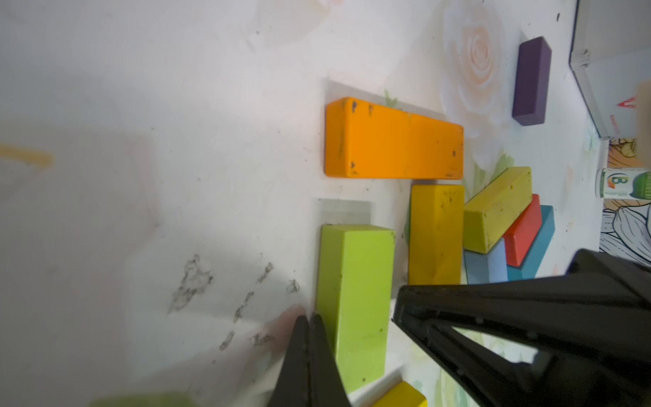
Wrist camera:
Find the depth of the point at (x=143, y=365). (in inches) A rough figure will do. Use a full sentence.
By my estimate, the point at (x=143, y=365) is 3 inches from the camera.
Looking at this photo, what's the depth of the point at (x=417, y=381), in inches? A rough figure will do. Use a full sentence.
The camera sees the point at (x=417, y=381) at a depth of 6 inches.
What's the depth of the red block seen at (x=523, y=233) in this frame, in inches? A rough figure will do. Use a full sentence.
The distance from the camera to the red block seen at (x=523, y=233) is 8 inches.
